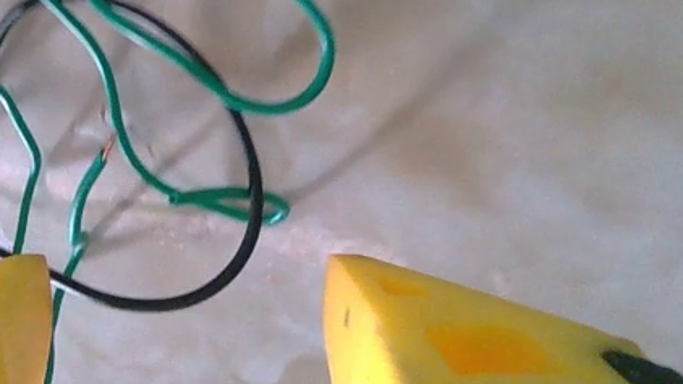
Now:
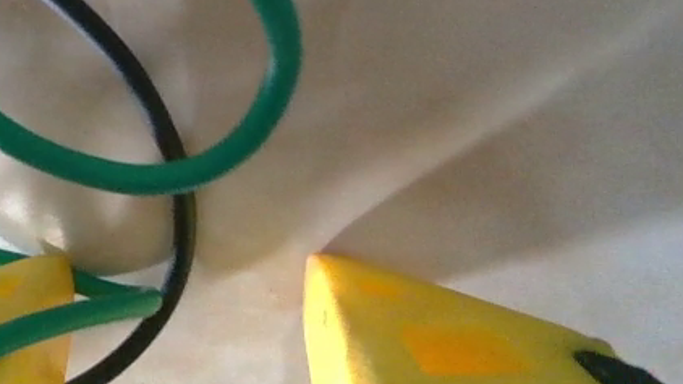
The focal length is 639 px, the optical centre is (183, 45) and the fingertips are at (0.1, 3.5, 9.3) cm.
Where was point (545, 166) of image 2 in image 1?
[474, 150]
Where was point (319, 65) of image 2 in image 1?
[341, 93]
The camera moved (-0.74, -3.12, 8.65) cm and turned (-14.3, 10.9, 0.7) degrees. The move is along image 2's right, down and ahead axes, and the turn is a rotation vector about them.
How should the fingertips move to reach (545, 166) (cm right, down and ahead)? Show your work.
In image 1: (474, 150)
Lens distortion: small
With the camera's turn undone = (474, 150) rotated by (14.3, -10.9, -0.7) degrees = (335, -15)
Disparity in x = 335 - 545 = -210 px
Pixels from centre = 335 - 183 = 152 px
Depth = (focal length · move right - pixels from centre · move ahead) / disparity = (639 · (-0.74) - 152 · 8.65) / (-210) = (-472.86 - 1314.8) / (-210) = -1787.66 / (-210) = 8.5 cm
Right of the camera = (x - centre x) · depth / focal length = (545 - 183) · 8.5 / 639 = 4.8 cm
Down from the camera = (y - centre y) · depth / focal length = (166 - 45) · 8.5 / 639 = 1.6 cm
Offset = (right, down, depth) - fingertips = (4.8, 1.6, 8.5) - (0.1, 3.5, 9.3) = (4.7, -1.9, -0.8) cm
Between the fingers? no
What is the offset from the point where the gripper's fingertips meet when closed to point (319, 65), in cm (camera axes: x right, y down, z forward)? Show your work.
In image 1: (341, 93)
Lens distortion: small
With the camera's turn undone = (341, 93) rotated by (14.3, -10.9, -0.7) degrees = (217, -68)
Disparity in y = -68 - 65 = -133 px
Pixels from centre = -68 - 45 = -113 px
Depth = (focal length · move down - pixels from centre · move ahead) / disparity = (639 · (-3.12) - (-113) · 8.65) / (-133) = (-1993.68 - (-977.45)) / (-133) = -1016.23 / (-133) = 7.6 cm
Right of the camera = (x - centre x) · depth / focal length = (319 - 183) · 7.6 / 639 = 1.6 cm
Down from the camera = (y - centre y) · depth / focal length = (65 - 45) · 7.6 / 639 = 0.2 cm
Offset = (right, down, depth) - fingertips = (1.6, 0.2, 7.6) - (0.1, 3.5, 9.3) = (1.5, -3.3, -1.7) cm
Between the fingers? no
